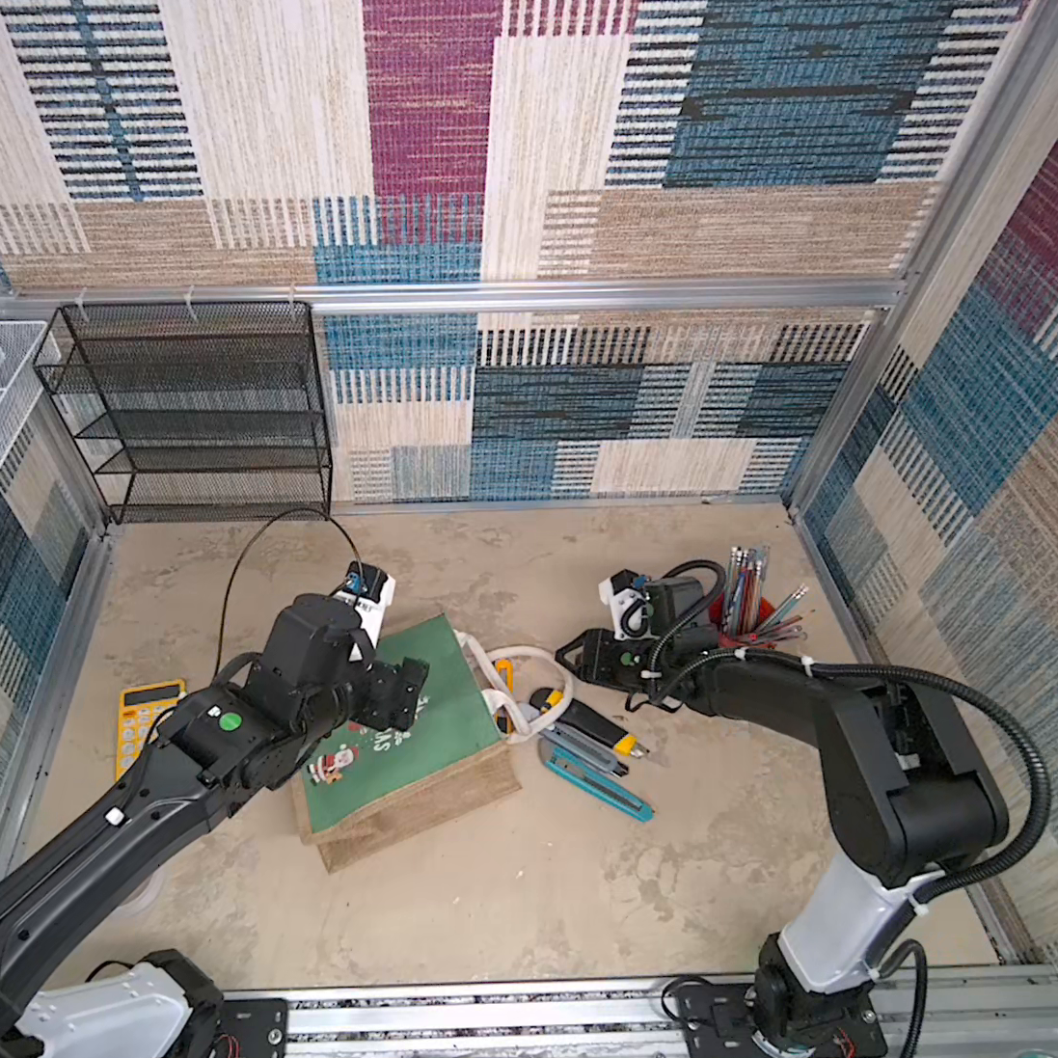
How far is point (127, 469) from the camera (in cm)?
117.0
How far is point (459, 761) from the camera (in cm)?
80.3
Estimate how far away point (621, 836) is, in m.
0.88
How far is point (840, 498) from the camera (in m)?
1.15
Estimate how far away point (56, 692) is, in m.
1.05
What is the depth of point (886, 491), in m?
1.05
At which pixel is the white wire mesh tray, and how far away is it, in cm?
(3, 366), 93.7 cm
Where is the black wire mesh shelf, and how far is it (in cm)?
(175, 410), 111.4 cm
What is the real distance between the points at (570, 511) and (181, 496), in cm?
66.4
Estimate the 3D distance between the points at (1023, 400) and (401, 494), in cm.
82.8
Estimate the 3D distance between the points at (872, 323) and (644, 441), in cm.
34.1
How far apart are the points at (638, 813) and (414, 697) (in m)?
0.39
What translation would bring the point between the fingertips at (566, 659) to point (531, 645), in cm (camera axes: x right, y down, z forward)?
-3.6, -1.2, 7.0
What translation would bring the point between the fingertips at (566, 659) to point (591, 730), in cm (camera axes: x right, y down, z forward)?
2.8, 9.1, -2.3
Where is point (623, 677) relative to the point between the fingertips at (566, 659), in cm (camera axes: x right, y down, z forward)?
4.6, 1.0, -10.9
